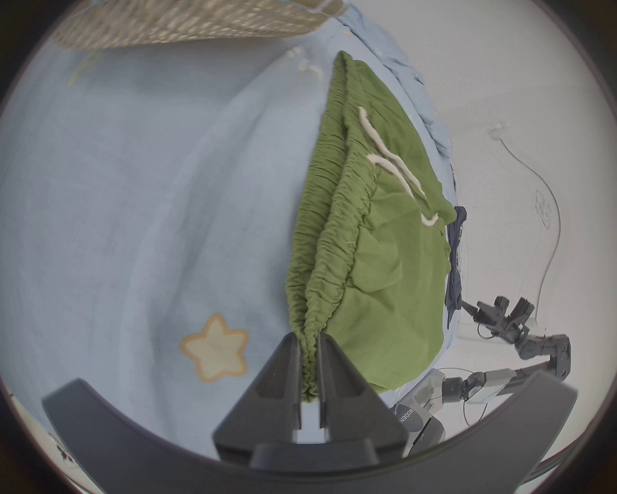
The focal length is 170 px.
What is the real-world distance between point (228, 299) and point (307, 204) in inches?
2.64

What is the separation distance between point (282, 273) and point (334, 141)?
9.9 cm

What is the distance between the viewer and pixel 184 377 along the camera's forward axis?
55 millimetres

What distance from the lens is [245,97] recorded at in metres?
0.081

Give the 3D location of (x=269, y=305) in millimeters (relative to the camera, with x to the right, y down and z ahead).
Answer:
(-21, 32, 87)

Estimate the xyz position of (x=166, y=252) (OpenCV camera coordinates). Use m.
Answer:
(-0.061, 0.002, 0.058)

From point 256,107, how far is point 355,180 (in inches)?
3.17

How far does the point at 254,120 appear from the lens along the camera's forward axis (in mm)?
86

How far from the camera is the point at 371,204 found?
10.6 cm

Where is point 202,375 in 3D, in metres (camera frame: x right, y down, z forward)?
(-0.053, 0.064, 0.061)

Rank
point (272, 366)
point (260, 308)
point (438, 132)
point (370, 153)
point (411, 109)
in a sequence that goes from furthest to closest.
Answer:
1. point (438, 132)
2. point (411, 109)
3. point (370, 153)
4. point (260, 308)
5. point (272, 366)

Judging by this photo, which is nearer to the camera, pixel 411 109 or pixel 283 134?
pixel 283 134

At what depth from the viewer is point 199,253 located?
0.221 ft

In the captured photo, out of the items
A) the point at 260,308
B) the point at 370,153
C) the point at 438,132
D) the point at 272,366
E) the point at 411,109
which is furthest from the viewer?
the point at 438,132

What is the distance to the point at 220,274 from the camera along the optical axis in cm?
7.3

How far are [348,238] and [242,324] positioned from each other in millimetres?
72

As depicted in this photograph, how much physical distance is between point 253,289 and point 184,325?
0.037m

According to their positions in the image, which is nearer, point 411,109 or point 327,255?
point 327,255

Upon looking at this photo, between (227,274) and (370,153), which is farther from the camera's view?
(370,153)

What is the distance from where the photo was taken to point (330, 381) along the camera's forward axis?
53mm

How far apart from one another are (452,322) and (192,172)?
35.58 inches

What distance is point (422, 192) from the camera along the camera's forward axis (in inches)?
7.82

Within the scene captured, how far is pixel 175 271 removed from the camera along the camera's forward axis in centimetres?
6.0
